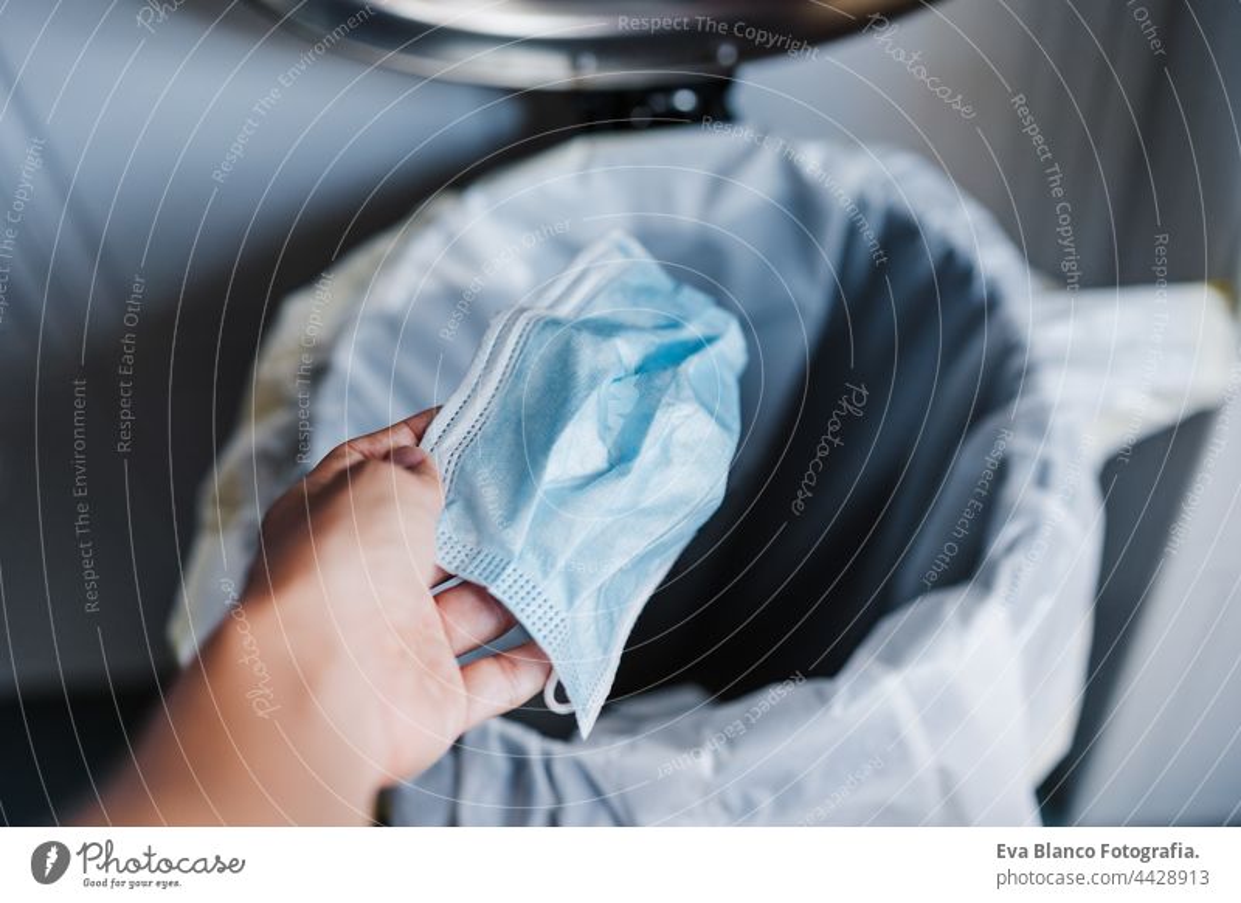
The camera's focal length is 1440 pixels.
Tell me how far into the scene the blue surgical mask sits, measured from the camera. In millimeters, please. Roughly is fine. 443
How far would I have to move to get from pixel (860, 306) to the blue surgical mask at (587, 458) in a straight line, in millimeters? Roughly is fine. 163
For this image, determine the depth of pixel (860, 306). In millimeters, please. Roughly is fine. 556
Between pixel (298, 84) and pixel (81, 508), what's the distance, in millimeters? Roughly is fine. 151
